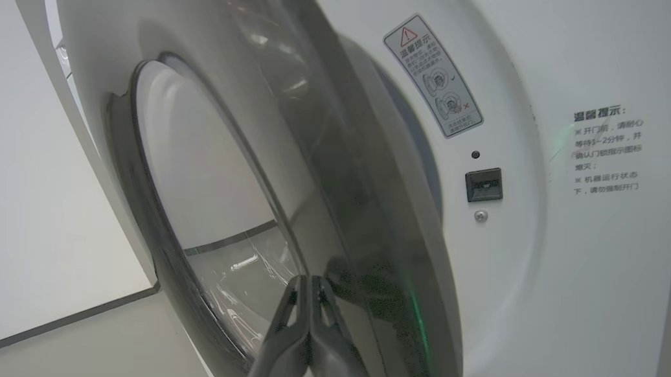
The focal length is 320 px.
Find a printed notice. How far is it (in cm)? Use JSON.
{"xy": [412, 44], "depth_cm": 18.5}
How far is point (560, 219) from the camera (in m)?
0.17
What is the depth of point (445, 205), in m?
0.21
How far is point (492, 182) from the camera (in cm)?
19.1
